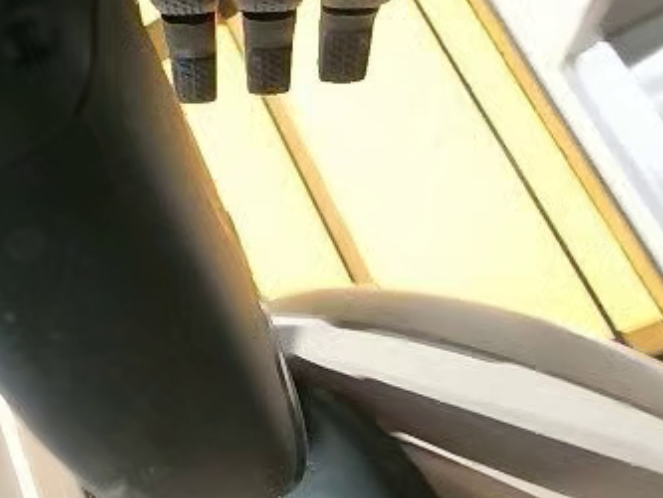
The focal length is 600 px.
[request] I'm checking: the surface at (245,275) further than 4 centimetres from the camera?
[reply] yep
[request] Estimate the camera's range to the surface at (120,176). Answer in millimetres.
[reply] 57 millimetres
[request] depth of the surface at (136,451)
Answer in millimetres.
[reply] 84 millimetres
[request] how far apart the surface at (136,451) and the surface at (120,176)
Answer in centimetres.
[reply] 4.5 centimetres
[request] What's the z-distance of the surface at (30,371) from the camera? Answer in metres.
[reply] 0.067 metres
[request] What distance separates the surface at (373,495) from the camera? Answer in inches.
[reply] 6.1 inches
